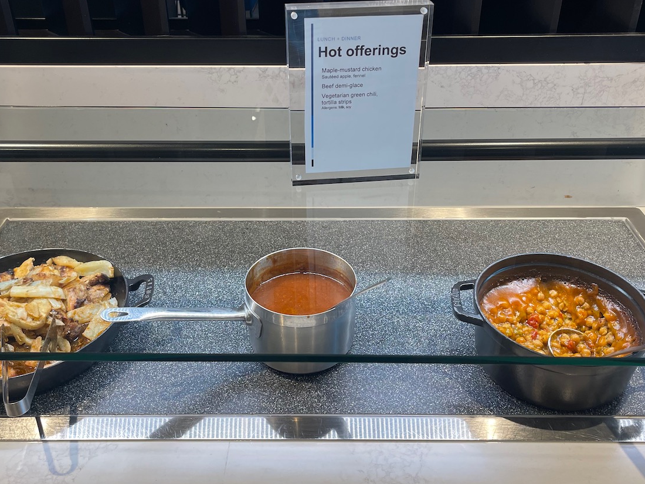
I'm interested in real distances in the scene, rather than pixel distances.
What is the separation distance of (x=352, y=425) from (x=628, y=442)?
308 millimetres

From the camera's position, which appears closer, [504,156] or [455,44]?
[504,156]

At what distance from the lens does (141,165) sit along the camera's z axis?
750 mm

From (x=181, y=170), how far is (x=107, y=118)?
140 millimetres

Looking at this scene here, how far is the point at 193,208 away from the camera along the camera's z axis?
749 mm

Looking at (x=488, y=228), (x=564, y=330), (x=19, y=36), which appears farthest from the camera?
(x=19, y=36)

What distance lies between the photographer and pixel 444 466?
0.68 meters

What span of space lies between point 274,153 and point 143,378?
0.31m

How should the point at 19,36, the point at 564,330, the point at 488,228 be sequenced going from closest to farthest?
the point at 564,330
the point at 488,228
the point at 19,36

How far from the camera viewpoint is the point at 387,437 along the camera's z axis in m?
0.68

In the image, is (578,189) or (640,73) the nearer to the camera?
(578,189)

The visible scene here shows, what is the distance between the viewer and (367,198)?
0.70 metres

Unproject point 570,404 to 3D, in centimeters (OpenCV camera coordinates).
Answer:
(28, 18, 68)

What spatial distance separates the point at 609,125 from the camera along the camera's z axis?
78 centimetres

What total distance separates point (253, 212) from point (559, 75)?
993 millimetres

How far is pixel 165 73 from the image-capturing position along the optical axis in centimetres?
139

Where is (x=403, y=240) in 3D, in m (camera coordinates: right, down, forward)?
(0.10, 0.00, 0.72)

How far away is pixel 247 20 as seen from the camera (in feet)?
4.85

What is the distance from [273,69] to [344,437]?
96 cm

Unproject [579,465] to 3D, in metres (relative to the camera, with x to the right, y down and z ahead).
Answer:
(0.28, 0.25, 0.67)

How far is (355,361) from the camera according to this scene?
58cm

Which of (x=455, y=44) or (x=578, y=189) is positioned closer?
(x=578, y=189)

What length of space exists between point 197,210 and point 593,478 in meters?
0.55
